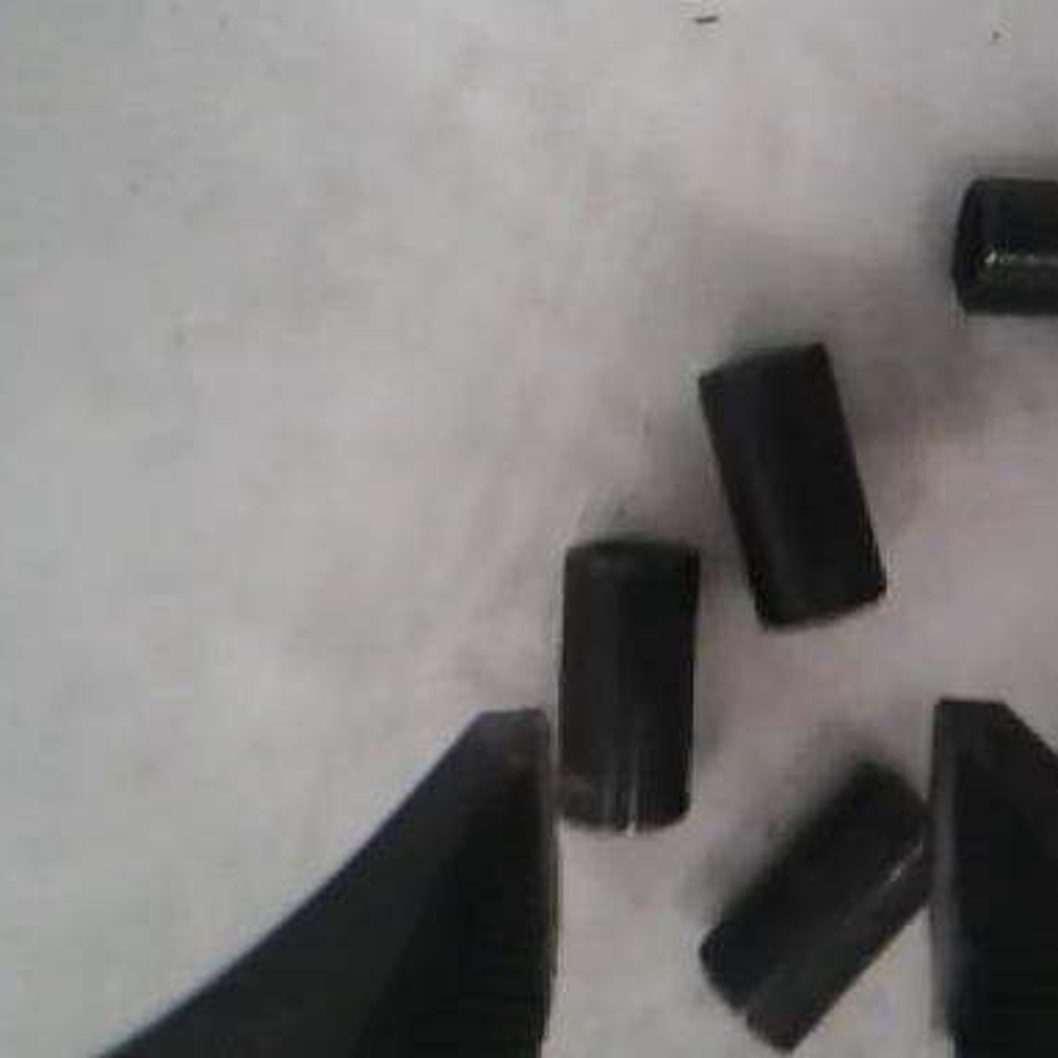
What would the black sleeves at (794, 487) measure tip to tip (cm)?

3.5 cm

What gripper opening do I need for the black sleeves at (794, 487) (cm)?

1.7 cm

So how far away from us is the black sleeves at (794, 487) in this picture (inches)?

6.8 in

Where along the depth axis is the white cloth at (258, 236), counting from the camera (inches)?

7.1 in

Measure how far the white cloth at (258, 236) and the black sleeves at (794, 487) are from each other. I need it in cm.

7.7 cm

